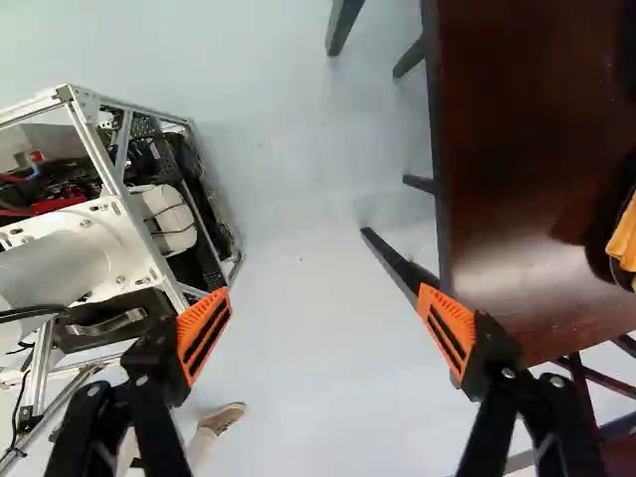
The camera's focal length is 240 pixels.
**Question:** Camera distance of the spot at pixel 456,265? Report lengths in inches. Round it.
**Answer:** 12

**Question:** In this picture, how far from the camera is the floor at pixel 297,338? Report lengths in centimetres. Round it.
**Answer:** 122

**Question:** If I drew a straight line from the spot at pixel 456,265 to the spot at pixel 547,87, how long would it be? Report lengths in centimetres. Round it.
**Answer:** 22

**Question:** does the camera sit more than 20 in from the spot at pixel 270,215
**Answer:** yes

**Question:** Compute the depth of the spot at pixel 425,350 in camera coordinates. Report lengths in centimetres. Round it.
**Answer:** 133

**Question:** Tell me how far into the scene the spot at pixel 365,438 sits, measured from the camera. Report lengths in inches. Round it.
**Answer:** 61

